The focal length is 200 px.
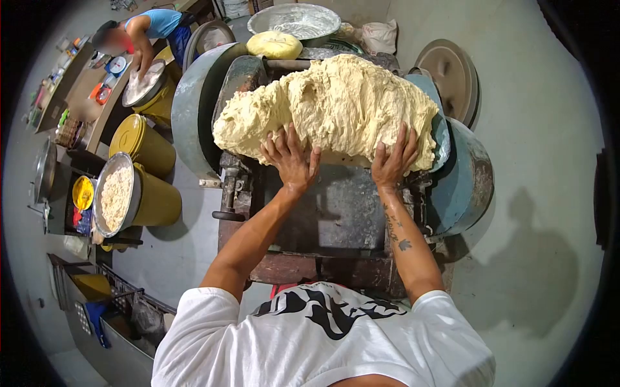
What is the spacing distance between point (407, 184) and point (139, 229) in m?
2.294

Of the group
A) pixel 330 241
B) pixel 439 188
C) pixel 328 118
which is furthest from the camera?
pixel 330 241

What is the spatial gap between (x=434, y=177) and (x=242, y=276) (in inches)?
27.28

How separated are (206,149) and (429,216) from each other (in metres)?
0.806

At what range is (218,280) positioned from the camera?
0.939 ft

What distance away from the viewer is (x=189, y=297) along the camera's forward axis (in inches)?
9.13

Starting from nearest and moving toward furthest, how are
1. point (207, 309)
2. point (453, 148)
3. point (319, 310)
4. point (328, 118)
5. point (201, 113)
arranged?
point (207, 309) → point (319, 310) → point (328, 118) → point (201, 113) → point (453, 148)

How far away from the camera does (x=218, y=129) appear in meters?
0.378

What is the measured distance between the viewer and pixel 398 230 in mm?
398

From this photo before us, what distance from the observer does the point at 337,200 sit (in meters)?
1.013

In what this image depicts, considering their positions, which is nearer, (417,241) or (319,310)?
(319,310)

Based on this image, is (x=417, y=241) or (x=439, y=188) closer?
(x=417, y=241)

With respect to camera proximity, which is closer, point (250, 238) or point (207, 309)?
point (207, 309)

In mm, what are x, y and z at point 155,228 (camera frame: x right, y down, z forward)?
(-1438, 278, 1461)

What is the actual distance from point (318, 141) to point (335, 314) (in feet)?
1.152

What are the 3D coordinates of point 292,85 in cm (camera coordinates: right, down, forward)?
(-3.1, -24.8, 38.1)

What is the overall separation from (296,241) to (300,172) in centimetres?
63.8

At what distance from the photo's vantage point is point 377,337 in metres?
0.176

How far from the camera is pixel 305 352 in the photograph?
15.6 cm

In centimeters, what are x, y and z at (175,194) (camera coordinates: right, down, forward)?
(-106.6, -4.3, 135.6)

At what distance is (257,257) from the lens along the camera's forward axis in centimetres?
38.5

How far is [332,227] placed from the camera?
1021mm

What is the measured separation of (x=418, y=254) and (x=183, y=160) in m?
0.686
